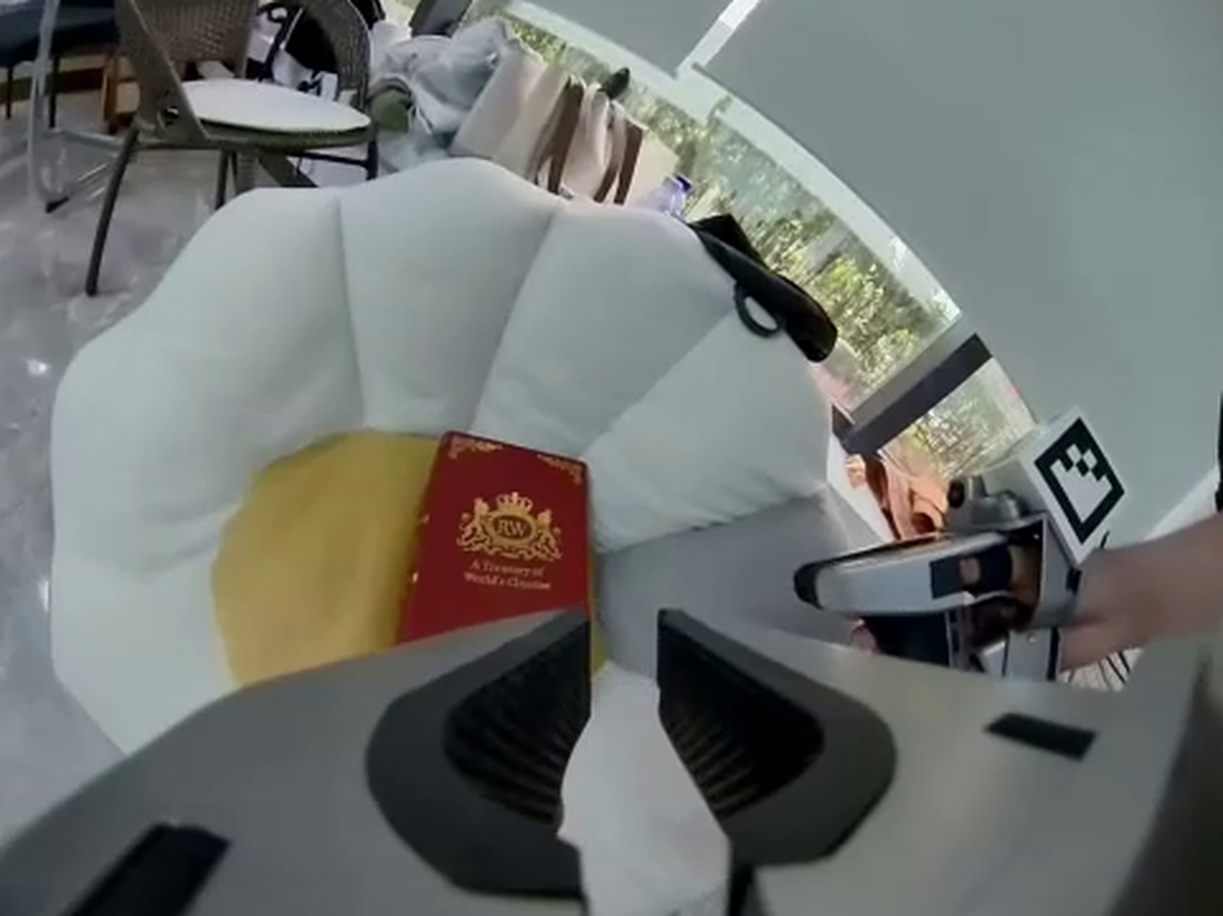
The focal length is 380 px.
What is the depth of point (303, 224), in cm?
29.7
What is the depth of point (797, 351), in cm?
44.9
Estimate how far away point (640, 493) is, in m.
0.449
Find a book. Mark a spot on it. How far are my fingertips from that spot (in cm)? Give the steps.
Where the fingertips would meet: at (651, 605), depth ≈ 11.0 cm
Book: at (503, 536), depth ≈ 36.5 cm
Forward = object depth - fingertip depth = 36.5 - 11.0 = 25.5 cm
Right of the fingertips ≈ -12.9 cm
Down from the fingertips ≈ 5.4 cm
Distance = √(forward² + right² + down²) = √(25.5² + (-12.9)² + 5.4²) = 29.1 cm
